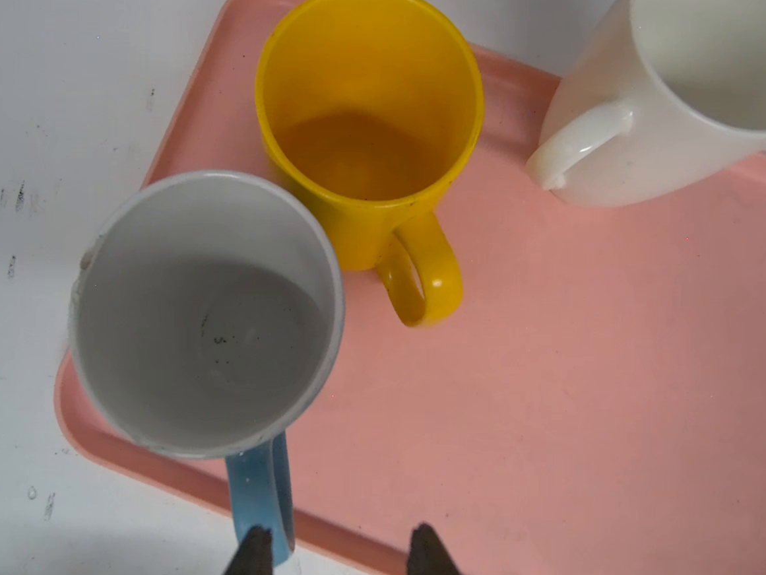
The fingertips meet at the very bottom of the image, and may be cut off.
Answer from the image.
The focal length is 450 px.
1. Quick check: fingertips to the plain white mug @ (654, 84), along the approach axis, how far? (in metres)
0.109 m
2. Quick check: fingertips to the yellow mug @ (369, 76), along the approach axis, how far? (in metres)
0.154 m
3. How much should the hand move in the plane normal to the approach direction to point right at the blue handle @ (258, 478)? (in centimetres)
Left by 2.4 cm and down by 2.4 cm
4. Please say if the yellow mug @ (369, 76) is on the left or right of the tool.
Right
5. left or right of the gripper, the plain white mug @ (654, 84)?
Right
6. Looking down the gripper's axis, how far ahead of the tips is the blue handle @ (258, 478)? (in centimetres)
4.0 cm
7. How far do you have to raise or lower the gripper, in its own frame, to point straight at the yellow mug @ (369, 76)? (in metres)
Up by 0.079 m
